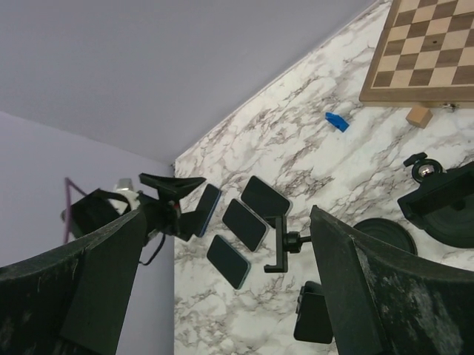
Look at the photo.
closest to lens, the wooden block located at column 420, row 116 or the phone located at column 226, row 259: The wooden block
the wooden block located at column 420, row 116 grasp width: 3.0 centimeters
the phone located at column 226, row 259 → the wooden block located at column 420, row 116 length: 49.8 centimeters
